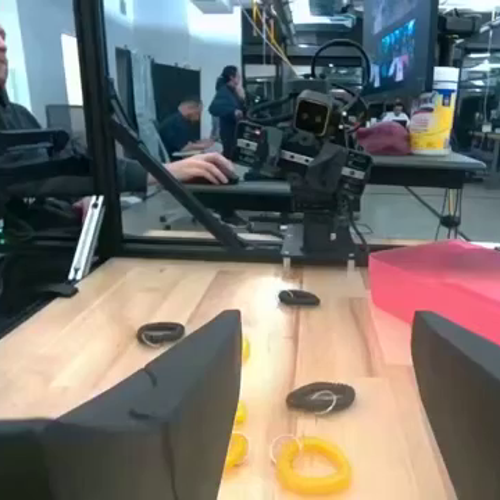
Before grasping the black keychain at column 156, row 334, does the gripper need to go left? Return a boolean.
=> true
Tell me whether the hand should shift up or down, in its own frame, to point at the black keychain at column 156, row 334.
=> down
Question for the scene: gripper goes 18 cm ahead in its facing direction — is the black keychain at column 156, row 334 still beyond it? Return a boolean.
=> true
